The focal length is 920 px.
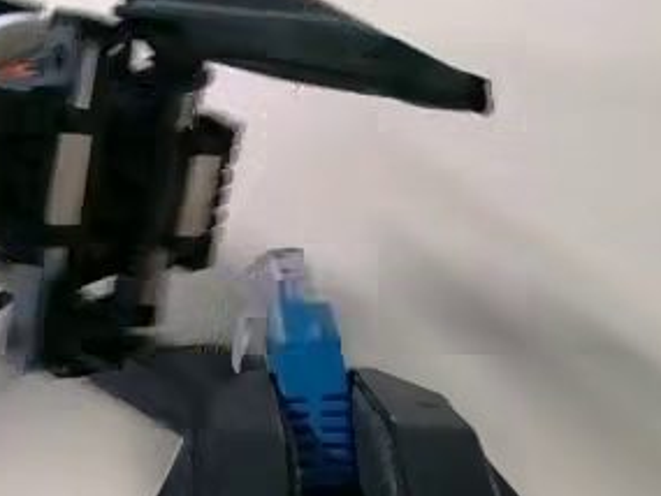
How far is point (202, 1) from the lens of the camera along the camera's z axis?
178mm

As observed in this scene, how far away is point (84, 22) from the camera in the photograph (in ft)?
0.591

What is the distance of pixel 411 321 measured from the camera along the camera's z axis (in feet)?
0.829

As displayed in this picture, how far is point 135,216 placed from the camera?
193mm

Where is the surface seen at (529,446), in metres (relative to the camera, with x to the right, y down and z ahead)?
(0.045, 0.046, 0.213)

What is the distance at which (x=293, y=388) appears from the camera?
0.302 ft

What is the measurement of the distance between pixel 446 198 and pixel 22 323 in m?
0.137

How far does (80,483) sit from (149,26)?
14.4cm

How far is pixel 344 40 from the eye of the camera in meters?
0.158

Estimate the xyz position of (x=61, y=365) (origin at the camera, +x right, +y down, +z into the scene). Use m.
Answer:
(-0.059, 0.026, 0.194)

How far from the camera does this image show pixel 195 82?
0.188 meters

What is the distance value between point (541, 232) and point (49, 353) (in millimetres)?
136

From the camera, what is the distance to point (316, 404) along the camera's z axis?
9.1 centimetres

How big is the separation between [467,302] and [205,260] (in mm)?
76

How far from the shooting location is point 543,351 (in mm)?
230

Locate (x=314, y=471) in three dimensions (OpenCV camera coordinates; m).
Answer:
(-0.002, 0.021, 0.085)

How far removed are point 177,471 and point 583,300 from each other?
0.582ft

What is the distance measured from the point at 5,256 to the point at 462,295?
0.406 ft
